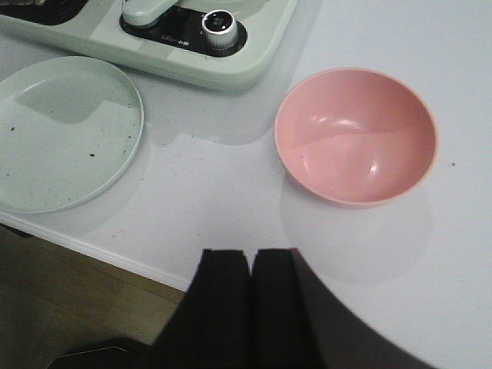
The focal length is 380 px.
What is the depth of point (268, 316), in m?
0.085
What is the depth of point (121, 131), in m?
0.396
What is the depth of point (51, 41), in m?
0.417
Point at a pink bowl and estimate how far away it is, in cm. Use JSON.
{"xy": [356, 134], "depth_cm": 37.3}
